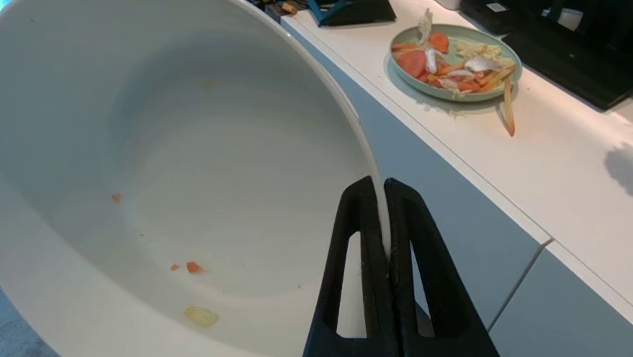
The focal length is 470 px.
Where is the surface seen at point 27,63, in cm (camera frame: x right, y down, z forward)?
(-8.4, -3.3, 14.2)

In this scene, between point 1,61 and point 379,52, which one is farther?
point 379,52

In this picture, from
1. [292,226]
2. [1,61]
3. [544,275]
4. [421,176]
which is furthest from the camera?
[421,176]

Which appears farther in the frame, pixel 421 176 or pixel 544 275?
pixel 421 176

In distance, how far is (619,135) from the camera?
645mm

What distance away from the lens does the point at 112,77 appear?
160mm

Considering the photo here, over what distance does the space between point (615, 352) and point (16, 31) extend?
0.564 meters

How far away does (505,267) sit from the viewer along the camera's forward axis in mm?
562

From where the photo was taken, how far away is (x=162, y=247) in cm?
18.9

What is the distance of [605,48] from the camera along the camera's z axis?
2.500 ft

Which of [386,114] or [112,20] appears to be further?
[386,114]

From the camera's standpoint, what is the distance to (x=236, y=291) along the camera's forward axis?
19.1cm

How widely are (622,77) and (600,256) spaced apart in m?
0.375

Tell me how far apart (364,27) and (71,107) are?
0.720 meters

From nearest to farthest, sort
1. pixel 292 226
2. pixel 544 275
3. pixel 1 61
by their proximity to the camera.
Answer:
pixel 1 61 < pixel 292 226 < pixel 544 275

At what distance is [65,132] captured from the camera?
0.165m

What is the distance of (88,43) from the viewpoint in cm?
14.6

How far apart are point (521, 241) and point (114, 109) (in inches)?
19.00

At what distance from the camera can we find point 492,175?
57.7 centimetres

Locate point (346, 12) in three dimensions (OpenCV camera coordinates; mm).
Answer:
(52, -280, 808)

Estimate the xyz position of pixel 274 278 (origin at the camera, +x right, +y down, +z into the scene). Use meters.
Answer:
(-0.017, 0.041, 0.189)

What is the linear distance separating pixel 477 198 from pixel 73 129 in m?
0.492

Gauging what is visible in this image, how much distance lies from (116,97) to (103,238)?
0.054m
